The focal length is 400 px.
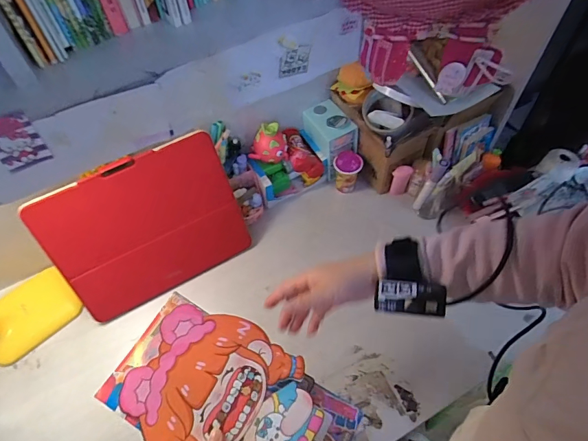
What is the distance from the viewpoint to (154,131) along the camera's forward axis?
0.357 m

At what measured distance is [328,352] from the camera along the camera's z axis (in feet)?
2.000

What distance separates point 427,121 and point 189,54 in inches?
17.88

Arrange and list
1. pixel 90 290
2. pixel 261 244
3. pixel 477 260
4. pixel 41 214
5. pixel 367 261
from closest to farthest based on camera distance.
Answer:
1. pixel 477 260
2. pixel 367 261
3. pixel 41 214
4. pixel 90 290
5. pixel 261 244

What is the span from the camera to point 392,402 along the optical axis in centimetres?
57.2

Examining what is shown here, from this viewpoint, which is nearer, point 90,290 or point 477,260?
point 477,260

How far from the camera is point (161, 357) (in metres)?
0.430

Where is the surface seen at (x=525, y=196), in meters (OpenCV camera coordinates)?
(0.389, -0.040, 0.686)

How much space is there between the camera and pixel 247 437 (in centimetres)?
41.1

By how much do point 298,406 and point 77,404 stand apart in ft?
1.182

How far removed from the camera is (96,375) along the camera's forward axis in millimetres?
591

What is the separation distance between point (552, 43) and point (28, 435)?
3.240 feet

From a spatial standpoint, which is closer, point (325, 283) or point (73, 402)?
point (325, 283)

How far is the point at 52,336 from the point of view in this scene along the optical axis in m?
0.632

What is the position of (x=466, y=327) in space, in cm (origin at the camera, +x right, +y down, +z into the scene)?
(26.2, 16.2, 61.5)

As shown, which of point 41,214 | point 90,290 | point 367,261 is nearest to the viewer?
point 367,261

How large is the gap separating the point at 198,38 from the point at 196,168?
0.967 ft

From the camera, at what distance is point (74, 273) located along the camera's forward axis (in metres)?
0.593

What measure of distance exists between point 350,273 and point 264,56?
25.4 centimetres

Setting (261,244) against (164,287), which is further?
(261,244)

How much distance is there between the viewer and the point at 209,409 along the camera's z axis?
1.373 feet

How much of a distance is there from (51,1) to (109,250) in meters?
0.401

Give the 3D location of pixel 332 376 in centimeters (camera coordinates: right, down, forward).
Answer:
(5.6, 23.3, 59.4)
